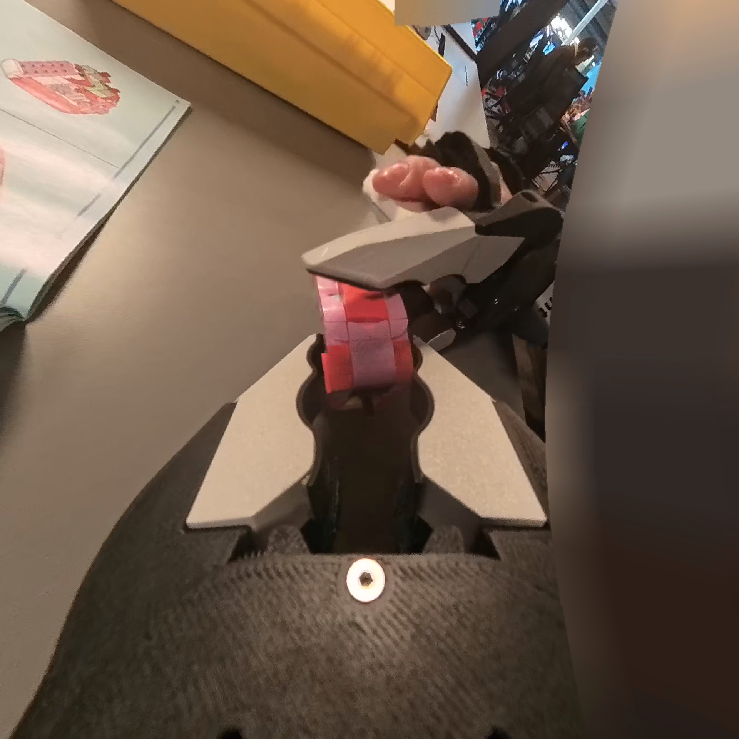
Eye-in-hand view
Could you check if the table at x=200, y=239 is closer to the camera than 400 mm?
(A) Yes
(B) No
A
Measure the surface at x=258, y=71 to the table at x=200, y=239, straight line.
(A) 768 mm
(B) 109 mm
(C) 401 mm
(D) 209 mm
D
I'd like the distance from the camera to the surface at x=426, y=387.
(A) 100 mm
(B) 48 mm
A
What is the depth value of the surface at x=258, y=71?
(A) 66 mm
(B) 271 mm
(C) 133 mm
(D) 32 mm
B
